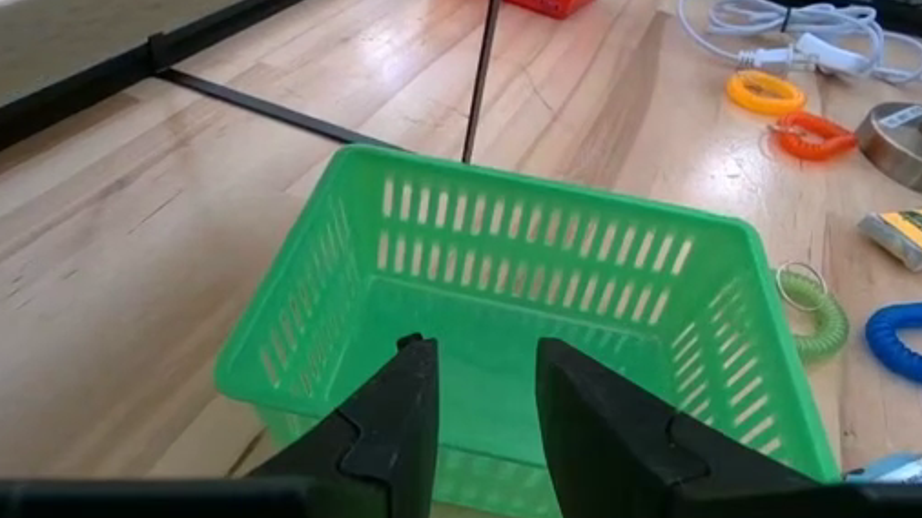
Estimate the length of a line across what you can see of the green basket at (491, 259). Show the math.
Real size ≈ 11.3 cm
Edge pixels: (509, 514), (574, 187)
Apparent size = sqrt((574 - 509)^2 + (514 - 187)^2) = 333 px
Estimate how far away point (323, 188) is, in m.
0.206
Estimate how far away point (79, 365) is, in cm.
21.1
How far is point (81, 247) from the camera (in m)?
0.254
